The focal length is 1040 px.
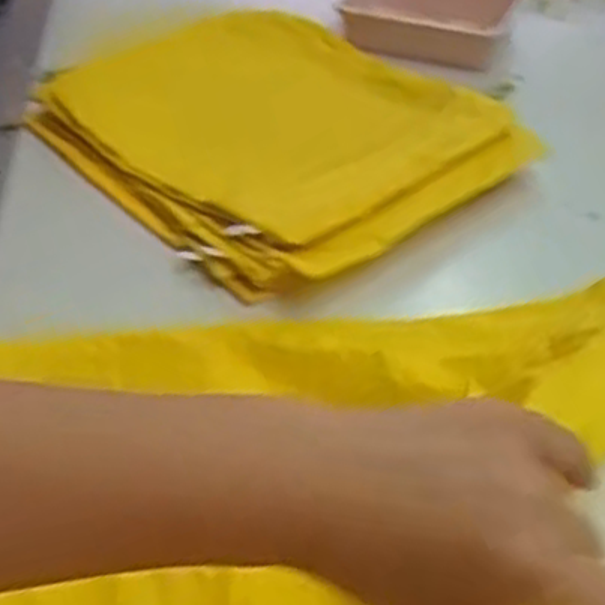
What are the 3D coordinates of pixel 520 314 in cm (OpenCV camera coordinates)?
(13.7, 0.7, 66.6)

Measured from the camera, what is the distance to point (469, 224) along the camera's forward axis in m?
0.80

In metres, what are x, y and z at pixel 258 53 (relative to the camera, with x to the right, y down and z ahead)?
(-0.043, -0.248, 1.026)

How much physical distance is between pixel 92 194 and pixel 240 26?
0.932 feet

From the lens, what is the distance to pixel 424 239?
2.549 ft

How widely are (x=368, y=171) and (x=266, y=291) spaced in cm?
15.2

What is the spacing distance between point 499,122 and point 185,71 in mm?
329

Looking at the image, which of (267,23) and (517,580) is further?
(267,23)

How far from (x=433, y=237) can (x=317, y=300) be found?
105 millimetres

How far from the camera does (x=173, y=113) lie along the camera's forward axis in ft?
3.32

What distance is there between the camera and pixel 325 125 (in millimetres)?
1036

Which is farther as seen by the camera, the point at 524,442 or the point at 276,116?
the point at 276,116

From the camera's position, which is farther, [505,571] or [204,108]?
[204,108]

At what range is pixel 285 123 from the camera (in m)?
1.03

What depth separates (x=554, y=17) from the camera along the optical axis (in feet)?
3.72

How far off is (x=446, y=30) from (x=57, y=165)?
1.385ft

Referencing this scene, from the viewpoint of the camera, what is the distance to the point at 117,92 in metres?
0.99

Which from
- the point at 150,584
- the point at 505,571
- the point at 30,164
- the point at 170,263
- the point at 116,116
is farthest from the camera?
the point at 116,116

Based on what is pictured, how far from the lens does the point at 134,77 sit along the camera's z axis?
99.5 centimetres

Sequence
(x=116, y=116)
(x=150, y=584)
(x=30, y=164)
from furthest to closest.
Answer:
(x=116, y=116)
(x=30, y=164)
(x=150, y=584)

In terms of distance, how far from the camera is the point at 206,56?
1013mm

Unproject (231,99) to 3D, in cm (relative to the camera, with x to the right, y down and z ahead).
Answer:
(-7.0, -20.0, 102.1)
